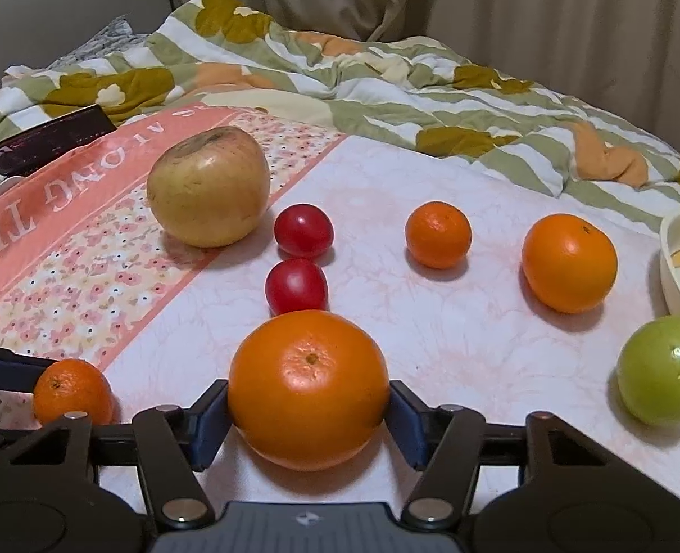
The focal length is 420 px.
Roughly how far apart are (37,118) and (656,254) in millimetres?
1080

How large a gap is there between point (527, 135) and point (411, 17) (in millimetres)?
781

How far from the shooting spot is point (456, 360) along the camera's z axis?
0.190 m

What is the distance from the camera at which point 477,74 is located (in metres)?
1.021

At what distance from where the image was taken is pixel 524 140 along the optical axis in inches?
26.59

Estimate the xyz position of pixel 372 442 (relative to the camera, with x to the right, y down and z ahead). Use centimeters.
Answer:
(1.4, 6.6, 15.9)

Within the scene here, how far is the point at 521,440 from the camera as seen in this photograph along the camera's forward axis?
8.6cm

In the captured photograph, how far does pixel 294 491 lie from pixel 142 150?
0.985ft

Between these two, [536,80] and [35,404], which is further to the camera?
[536,80]

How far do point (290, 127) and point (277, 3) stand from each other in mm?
1210

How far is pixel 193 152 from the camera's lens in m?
0.204

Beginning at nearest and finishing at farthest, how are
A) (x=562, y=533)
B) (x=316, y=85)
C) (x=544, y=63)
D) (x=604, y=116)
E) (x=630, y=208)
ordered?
1. (x=562, y=533)
2. (x=630, y=208)
3. (x=316, y=85)
4. (x=604, y=116)
5. (x=544, y=63)

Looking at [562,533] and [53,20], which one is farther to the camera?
[53,20]

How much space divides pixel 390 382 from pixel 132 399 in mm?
116

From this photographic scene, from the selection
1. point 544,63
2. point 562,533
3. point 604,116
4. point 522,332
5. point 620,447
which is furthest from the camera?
point 544,63

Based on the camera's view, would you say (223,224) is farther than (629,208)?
No

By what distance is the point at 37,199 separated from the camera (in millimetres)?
253

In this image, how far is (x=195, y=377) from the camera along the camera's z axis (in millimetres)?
177

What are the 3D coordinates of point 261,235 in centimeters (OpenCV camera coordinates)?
(-4.7, -2.5, 24.8)

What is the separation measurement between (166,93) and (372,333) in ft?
2.986

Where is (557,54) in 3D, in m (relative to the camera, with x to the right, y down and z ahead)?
(0.711, -0.709, 1.075)

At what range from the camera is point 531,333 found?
202mm

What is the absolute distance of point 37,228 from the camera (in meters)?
0.250
